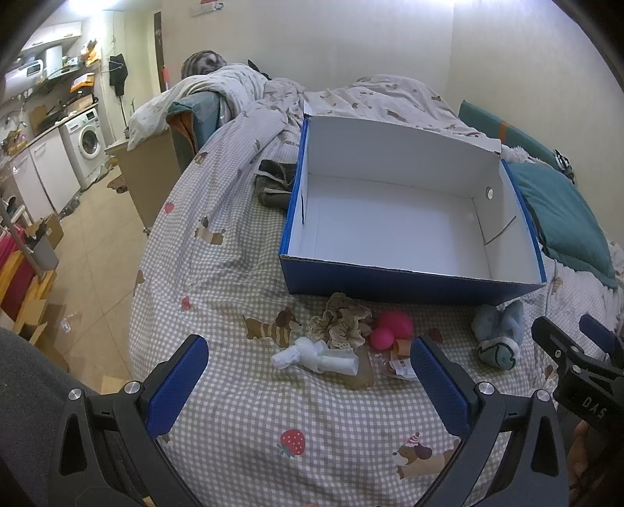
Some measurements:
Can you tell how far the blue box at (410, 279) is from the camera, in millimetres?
Approx. 216 mm.
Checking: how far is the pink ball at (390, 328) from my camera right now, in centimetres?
Approx. 25.2 cm.
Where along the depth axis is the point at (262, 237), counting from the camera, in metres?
Approx. 0.378 m.
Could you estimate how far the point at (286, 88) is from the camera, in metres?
Approx. 1.037 m.
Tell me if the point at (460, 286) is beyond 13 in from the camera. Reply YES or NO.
NO.
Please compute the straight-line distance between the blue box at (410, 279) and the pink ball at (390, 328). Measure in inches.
Approx. 2.6 in.
